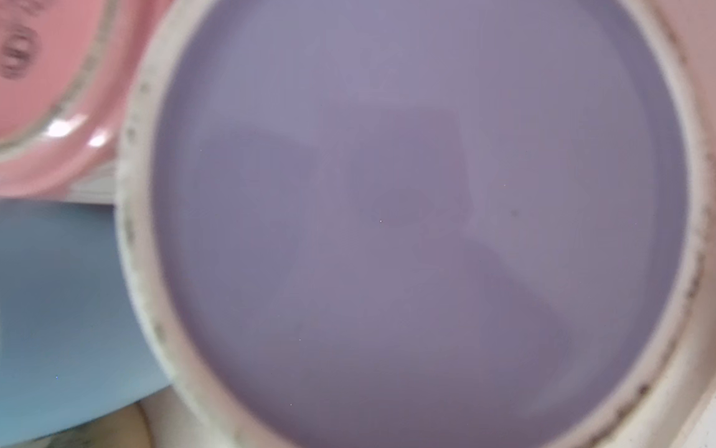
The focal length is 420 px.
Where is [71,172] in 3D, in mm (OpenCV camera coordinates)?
(-64, -12, 105)

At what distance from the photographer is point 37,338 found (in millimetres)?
126

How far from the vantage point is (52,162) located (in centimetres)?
10.2

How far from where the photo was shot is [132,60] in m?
0.095

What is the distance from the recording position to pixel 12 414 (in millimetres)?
130

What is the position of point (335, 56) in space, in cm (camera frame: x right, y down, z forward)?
(-0.3, -2.1, 5.6)

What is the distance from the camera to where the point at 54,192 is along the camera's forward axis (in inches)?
4.38

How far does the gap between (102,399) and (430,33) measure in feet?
0.520

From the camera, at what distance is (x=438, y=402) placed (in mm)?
57

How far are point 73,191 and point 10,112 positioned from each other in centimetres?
2.0

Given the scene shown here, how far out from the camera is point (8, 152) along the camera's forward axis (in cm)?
10.2

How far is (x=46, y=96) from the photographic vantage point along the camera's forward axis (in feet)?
0.325

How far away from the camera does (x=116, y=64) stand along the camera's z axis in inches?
3.70

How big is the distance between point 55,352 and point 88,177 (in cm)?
5.2

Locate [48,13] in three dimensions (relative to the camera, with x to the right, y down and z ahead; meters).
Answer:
(-0.070, -0.046, 0.104)
